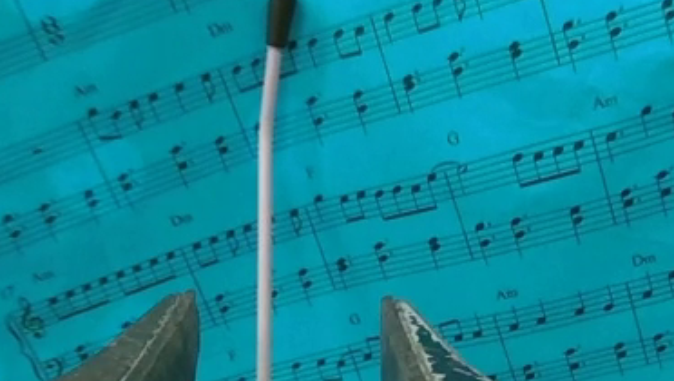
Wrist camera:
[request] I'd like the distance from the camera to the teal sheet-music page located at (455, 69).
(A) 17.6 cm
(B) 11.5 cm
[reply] (A) 17.6 cm
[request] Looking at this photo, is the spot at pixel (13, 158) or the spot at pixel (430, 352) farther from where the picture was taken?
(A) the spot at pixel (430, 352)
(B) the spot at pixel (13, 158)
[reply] (B) the spot at pixel (13, 158)
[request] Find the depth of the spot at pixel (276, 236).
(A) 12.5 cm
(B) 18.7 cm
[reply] (B) 18.7 cm
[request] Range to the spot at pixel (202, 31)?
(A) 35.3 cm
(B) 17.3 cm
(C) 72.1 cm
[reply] (B) 17.3 cm
